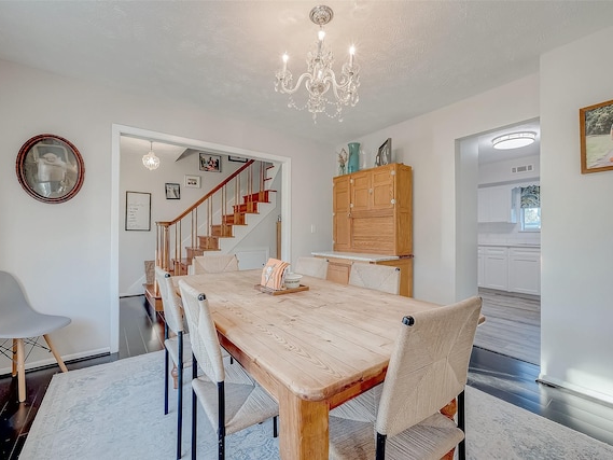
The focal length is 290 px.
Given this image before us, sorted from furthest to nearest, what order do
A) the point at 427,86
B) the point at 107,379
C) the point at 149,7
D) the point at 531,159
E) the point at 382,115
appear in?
the point at 531,159 > the point at 382,115 > the point at 427,86 > the point at 107,379 > the point at 149,7

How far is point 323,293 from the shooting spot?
189 centimetres

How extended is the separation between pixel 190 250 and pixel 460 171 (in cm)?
438

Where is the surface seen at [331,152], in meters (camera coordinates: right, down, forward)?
(0.41, -1.25, 4.64)

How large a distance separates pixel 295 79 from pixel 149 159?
111 inches

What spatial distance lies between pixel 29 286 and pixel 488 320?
4.89m

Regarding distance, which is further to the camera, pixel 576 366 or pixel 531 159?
pixel 531 159

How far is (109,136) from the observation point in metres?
2.80

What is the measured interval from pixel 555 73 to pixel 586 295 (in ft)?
5.55

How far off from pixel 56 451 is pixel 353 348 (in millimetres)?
1736

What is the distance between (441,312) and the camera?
87cm

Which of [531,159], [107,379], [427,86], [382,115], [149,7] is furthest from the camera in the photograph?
[531,159]

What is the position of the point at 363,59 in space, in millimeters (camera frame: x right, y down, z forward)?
(456, -1352, 2276)

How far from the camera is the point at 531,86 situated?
2.51m

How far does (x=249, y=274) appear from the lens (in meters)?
2.63

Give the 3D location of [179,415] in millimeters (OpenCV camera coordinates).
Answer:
(-652, 953, 1488)

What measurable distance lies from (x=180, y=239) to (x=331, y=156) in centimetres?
309

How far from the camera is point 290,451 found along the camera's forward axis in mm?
854

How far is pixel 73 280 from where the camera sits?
2.65 meters

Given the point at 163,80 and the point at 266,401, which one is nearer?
the point at 266,401

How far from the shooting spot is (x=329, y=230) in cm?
463

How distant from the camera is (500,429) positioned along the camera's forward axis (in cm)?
167

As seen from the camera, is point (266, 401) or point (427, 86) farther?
point (427, 86)
